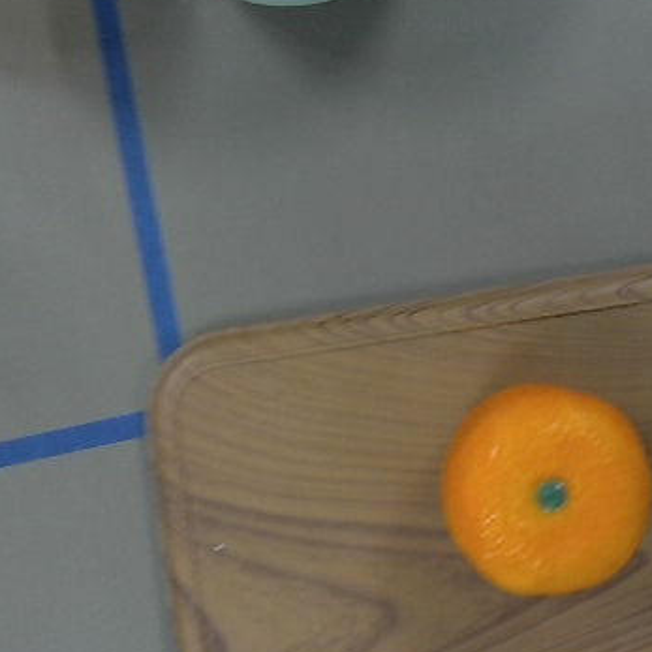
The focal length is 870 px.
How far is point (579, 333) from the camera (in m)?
0.325
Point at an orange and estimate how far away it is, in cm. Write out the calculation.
Pixel: (545, 483)
Opposite edges: (547, 386), (547, 594)
Size in pixels = 594 − 386 = 208 px
Physical size ≈ 6.7 cm
Distance from the camera = focal length × physical size ÷ size in pixels = 870 × 6.7 ÷ 208 = 28.0 cm
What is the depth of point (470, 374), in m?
0.324
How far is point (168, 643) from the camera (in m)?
0.331
